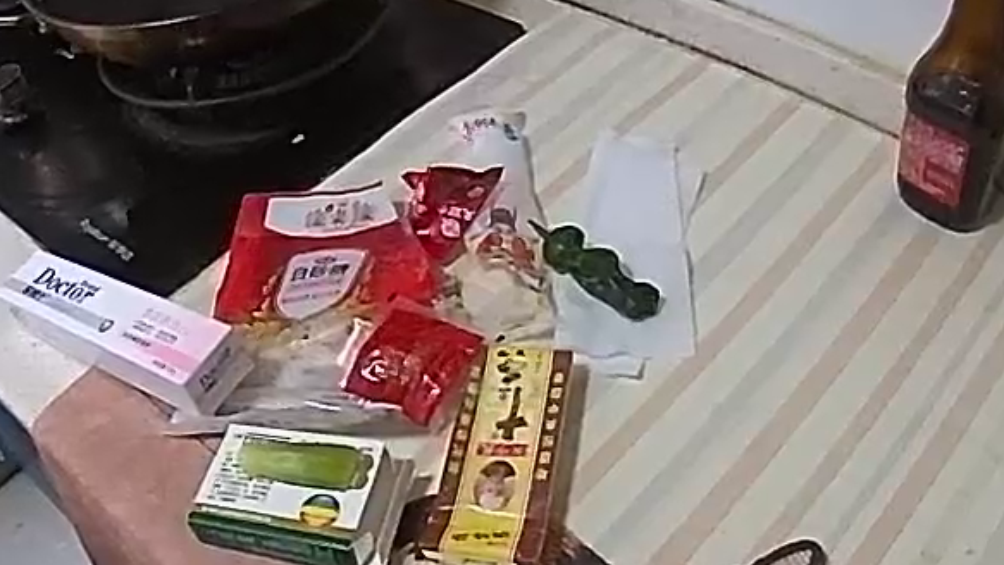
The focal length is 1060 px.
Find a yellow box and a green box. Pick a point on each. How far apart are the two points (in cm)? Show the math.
Yellow box: pixel (505, 460), depth ≈ 55.4 cm
Green box: pixel (303, 490), depth ≈ 56.0 cm
Offset in the image plane ≈ 10.7 cm
Depth offset = 56.0 - 55.4 = 0.6 cm
Straight-line distance = √(offset in the image plane² + depth offset²) = √(10.7² + 0.6²) = 10.7 cm
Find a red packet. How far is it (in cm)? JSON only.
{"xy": [324, 274], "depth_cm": 67.6}
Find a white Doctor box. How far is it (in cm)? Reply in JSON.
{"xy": [123, 326], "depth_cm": 63.5}
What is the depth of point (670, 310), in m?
0.623
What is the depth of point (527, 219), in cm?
68.1
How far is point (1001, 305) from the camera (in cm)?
56.9
